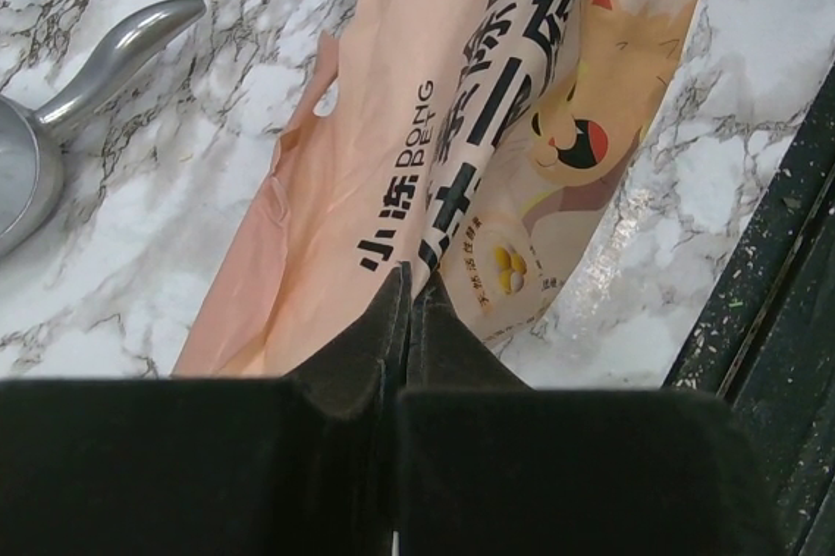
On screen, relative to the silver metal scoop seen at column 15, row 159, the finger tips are lower.
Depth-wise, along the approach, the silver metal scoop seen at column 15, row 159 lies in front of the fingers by 0.128 meters.
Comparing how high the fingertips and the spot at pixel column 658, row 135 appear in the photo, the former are lower.
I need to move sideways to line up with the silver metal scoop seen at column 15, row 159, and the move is 0.214 meters left.
